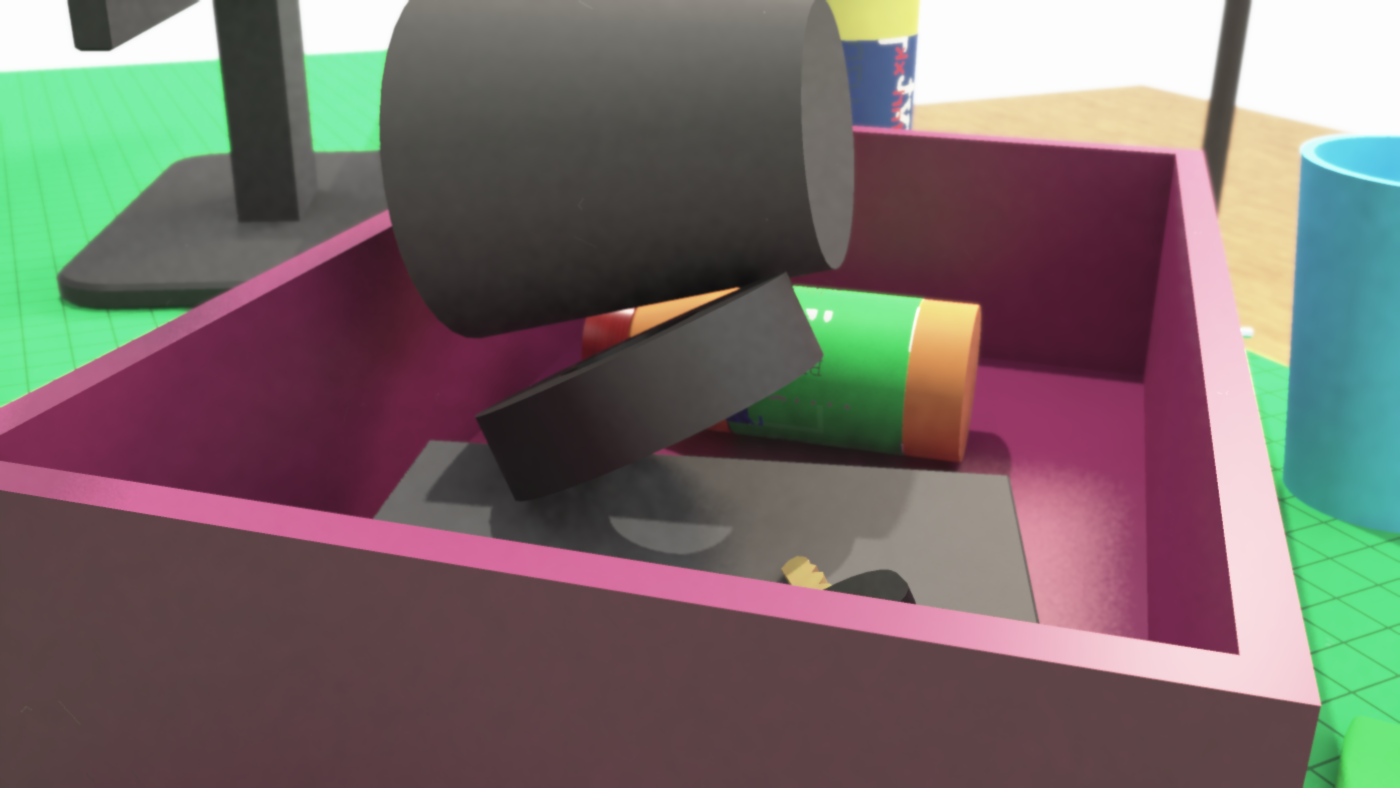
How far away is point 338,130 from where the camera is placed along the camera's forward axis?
790 millimetres

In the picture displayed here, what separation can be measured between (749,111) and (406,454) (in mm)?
135

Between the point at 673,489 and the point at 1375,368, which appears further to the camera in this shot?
the point at 1375,368

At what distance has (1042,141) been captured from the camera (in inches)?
16.89

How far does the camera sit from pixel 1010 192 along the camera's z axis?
0.433 metres

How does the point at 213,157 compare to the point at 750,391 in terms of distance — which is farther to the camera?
the point at 213,157

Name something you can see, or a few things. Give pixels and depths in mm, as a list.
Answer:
- cup (611, 152): 283 mm

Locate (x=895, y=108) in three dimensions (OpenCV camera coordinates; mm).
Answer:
(71, -104, 500)

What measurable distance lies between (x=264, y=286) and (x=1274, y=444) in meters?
0.285

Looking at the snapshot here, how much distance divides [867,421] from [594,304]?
92 mm

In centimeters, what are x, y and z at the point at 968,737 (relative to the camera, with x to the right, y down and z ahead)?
(3.3, 4.2, 16.8)

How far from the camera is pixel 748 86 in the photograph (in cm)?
27.9

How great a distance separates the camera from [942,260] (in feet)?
1.468

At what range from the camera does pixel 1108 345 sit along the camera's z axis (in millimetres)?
442

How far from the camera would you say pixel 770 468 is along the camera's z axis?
0.313 metres

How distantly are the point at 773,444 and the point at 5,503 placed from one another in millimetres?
226

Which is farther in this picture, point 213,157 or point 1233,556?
point 213,157

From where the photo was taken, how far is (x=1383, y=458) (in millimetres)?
344
